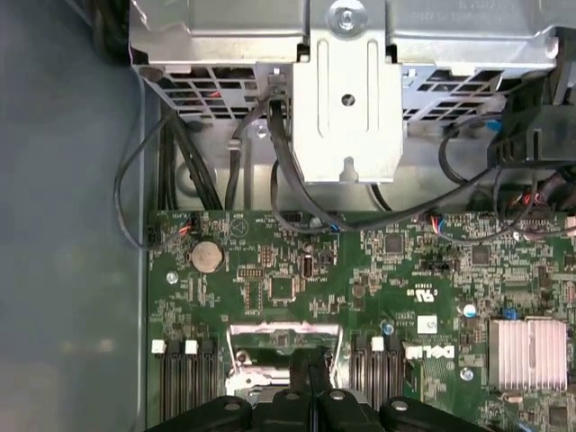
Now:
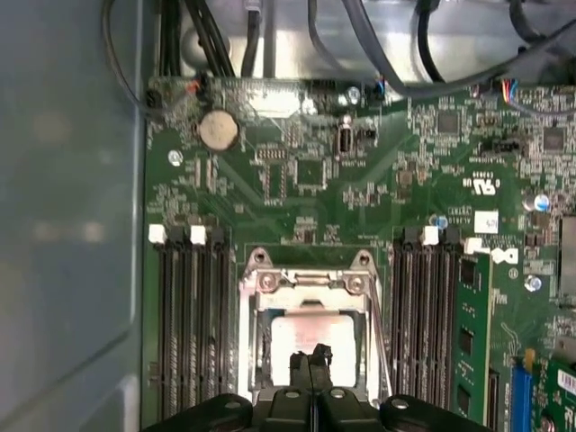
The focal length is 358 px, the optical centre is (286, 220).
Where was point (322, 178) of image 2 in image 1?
[292, 292]
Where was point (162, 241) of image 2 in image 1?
[162, 351]
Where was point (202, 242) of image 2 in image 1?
[195, 352]
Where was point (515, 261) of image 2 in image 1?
[452, 356]
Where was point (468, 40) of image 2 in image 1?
[411, 169]
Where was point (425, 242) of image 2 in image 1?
[373, 348]
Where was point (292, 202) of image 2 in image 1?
[268, 312]
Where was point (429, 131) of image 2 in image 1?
[379, 251]
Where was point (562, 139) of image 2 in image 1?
[487, 254]
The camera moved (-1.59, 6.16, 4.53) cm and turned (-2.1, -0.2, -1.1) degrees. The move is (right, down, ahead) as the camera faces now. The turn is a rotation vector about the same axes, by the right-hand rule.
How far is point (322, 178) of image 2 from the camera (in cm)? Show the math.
In image 1: (292, 292)
Lens distortion: small
With the camera's turn undone = (292, 292) rotated by (2.1, 0.2, 1.1) degrees = (292, 279)
Disparity in y = 279 − 178 = 101 px
Pixels from centre = 279 − 220 = 59 px
Depth = (focal length × move down − pixels from centre × move ahead) / disparity = (358 × 6.16 − 59 × 4.53) / 101 = (2205.28 − 267.27) / 101 = 1938.01 / 101 = 19.2 cm
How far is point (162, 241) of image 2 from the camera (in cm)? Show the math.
In image 1: (162, 351)
Lens distortion: small
With the camera's turn undone = (162, 351) rotated by (2.1, 0.2, 1.1) degrees = (163, 334)
Disparity in y = 334 − 241 = 93 px
Pixels from centre = 334 − 220 = 114 px
Depth = (focal length × move down − pixels from centre × move ahead) / disparity = (358 × 6.16 − 114 × 4.53) / 93 = (2205.28 − 516.42) / 93 = 1688.86 / 93 = 18.2 cm
